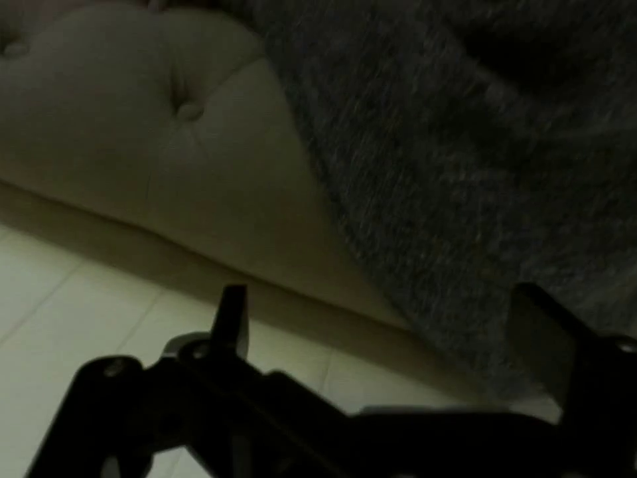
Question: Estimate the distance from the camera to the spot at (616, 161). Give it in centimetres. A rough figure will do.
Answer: The range from the camera to the spot at (616, 161) is 26cm.

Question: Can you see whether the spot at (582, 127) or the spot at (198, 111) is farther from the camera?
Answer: From the camera's viewpoint, the farther of the spot at (582, 127) and the spot at (198, 111) is the spot at (198, 111).

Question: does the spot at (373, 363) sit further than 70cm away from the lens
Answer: no

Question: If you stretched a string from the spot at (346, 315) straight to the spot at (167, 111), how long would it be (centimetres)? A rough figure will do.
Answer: A straight line from the spot at (346, 315) to the spot at (167, 111) would be 21cm long.

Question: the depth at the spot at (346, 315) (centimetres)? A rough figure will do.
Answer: The estimated depth of the spot at (346, 315) from the camera is 40cm.

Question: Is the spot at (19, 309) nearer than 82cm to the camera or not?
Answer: yes

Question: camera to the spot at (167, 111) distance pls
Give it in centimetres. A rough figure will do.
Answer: The z-distance from the camera to the spot at (167, 111) is 37cm.

